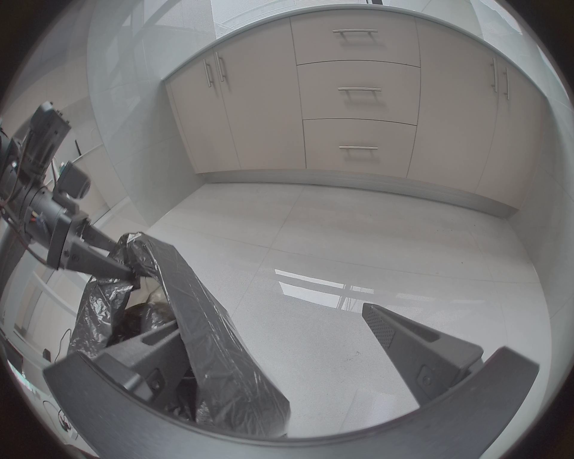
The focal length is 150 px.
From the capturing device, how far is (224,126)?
67.1cm

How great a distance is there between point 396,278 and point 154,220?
115.2 cm

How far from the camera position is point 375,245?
451 millimetres

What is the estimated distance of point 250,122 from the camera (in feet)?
2.040

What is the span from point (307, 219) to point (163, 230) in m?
0.737

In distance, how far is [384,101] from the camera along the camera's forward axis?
1.288 ft

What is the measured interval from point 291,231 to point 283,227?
40 millimetres

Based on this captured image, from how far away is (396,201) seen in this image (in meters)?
0.609

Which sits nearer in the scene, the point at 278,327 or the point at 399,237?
the point at 278,327

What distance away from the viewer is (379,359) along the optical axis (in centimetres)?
22.5

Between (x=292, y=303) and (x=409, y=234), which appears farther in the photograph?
(x=409, y=234)

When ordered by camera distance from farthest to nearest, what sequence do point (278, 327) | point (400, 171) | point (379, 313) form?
point (400, 171), point (278, 327), point (379, 313)

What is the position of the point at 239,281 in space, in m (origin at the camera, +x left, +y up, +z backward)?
(0.135, -0.148, -0.422)

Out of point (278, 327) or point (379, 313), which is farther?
point (278, 327)

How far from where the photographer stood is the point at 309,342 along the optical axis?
282mm

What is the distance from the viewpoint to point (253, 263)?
18.34 inches

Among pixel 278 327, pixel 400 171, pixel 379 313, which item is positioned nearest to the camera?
pixel 379 313

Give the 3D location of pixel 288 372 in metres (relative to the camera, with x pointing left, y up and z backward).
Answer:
(-0.004, -0.283, -0.239)

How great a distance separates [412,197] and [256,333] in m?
0.845

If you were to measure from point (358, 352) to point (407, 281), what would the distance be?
233 millimetres

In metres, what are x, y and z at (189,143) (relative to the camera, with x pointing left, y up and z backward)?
(0.616, 0.543, -0.801)

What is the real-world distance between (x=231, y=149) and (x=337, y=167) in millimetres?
560

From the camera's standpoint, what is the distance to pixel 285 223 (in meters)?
0.592
